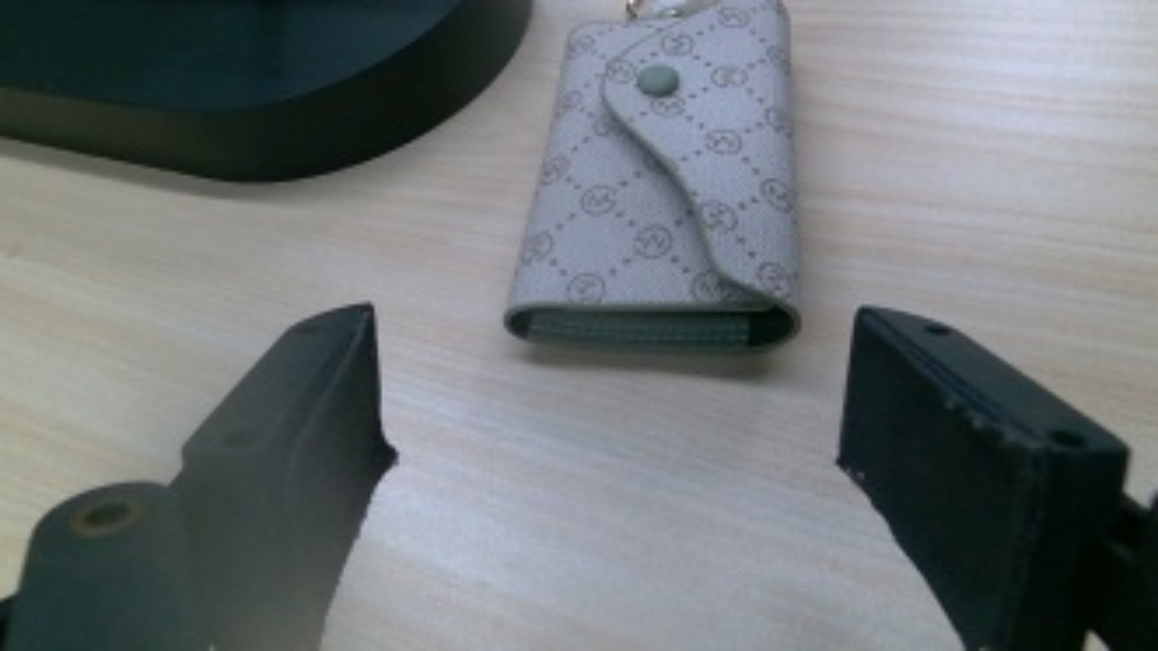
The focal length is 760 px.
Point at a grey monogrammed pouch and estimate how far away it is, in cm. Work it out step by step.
Pixel: (655, 267)
Endpoints: (544, 168), (792, 168)
Apparent size = 792 - 544 = 248 px
Physical size ≈ 5.9 cm
Distance from the camera = focal length · physical size / apparent size = 760 · 5.9 / 248 = 18.1 cm
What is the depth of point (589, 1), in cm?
26.2
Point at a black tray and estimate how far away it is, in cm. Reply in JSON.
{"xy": [229, 36], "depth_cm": 28.8}
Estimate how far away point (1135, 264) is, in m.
0.167
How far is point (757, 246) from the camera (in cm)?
15.7
